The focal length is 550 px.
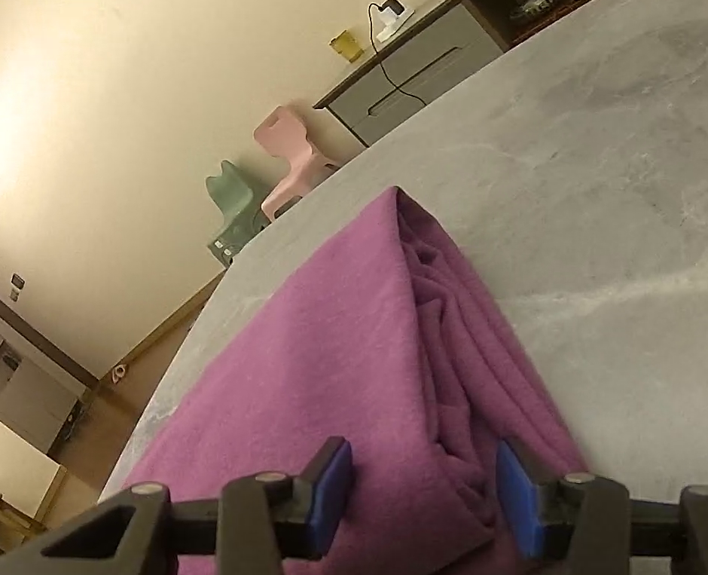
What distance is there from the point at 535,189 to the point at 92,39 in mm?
2769

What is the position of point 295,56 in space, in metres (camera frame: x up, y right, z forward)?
(0.944, -0.255, 2.163)

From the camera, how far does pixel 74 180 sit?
3191mm

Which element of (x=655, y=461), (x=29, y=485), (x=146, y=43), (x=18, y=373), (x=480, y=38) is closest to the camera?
(x=655, y=461)

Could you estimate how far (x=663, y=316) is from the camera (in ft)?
0.64

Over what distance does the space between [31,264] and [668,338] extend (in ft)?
16.16

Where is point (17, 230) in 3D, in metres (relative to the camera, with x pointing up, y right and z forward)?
(0.490, -2.677, 3.876)

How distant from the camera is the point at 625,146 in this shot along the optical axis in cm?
29.2

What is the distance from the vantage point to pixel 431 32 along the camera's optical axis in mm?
1551

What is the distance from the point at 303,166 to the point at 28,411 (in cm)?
435.2

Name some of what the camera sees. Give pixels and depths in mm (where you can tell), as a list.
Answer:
- purple cloth (331, 357)
- low sideboard (421, 63): 1640 mm
- pink chair (293, 154): 2455 mm
- green chair (233, 214): 2627 mm

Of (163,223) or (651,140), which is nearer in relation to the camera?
(651,140)

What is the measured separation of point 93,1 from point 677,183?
2.77 meters

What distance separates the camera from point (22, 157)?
3.21 m

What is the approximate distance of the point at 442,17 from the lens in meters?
1.51

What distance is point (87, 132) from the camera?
2861 mm

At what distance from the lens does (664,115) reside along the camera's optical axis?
28.2 centimetres

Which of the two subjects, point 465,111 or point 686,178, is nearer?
point 686,178
